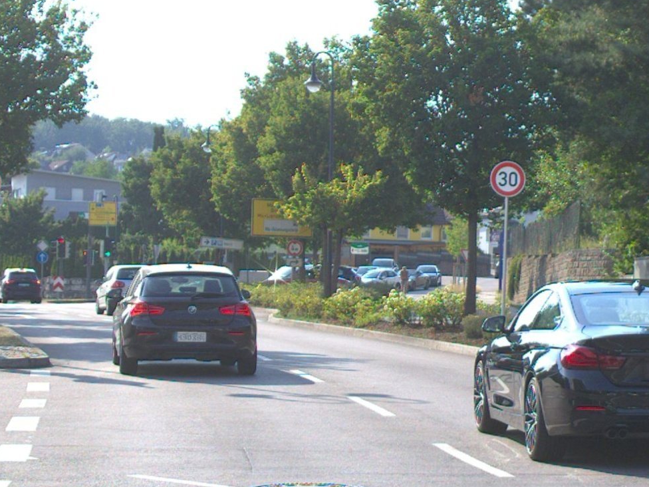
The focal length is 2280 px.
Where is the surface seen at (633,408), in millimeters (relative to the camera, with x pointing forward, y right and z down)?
(15963, 2172, 1149)

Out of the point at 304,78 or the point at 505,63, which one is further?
the point at 304,78

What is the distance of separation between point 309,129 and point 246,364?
35.3 metres

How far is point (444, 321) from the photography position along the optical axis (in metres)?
44.9

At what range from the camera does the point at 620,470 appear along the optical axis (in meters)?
16.8

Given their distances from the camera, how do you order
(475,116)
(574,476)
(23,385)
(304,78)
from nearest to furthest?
(574,476) < (23,385) < (475,116) < (304,78)

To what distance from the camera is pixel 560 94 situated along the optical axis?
4120cm

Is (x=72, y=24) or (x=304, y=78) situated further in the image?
(x=304, y=78)

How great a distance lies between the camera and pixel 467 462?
1734 centimetres

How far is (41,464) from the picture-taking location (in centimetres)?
1676

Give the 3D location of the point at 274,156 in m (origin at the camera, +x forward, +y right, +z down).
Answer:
(77.30, -1.69, -2.94)

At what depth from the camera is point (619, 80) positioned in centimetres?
4179

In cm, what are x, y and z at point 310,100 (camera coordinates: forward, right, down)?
(6781, -43, -421)

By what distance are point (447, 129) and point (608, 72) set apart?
10.1 ft

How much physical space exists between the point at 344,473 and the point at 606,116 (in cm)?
2533

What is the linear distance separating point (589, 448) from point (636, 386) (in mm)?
842

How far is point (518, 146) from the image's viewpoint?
40.7 meters

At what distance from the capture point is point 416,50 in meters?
41.5

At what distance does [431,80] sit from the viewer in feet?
132

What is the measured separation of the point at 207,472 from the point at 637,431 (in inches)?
122

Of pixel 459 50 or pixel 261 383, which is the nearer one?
pixel 261 383

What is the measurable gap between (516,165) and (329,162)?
28.0 m

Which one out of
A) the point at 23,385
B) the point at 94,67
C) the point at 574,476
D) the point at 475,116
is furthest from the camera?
the point at 94,67
